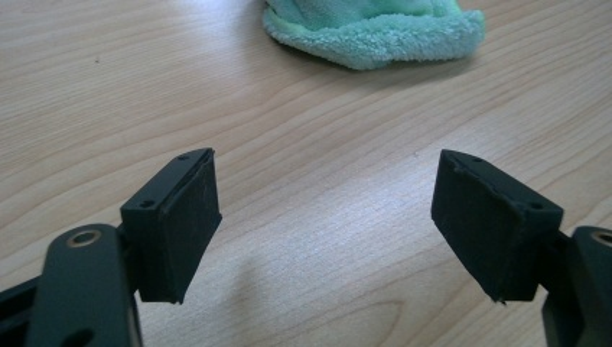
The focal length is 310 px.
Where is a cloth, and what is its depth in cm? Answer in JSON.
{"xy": [376, 29], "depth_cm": 16.7}
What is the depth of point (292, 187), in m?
0.147
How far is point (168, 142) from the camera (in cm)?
16.1
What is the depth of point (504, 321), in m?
0.115
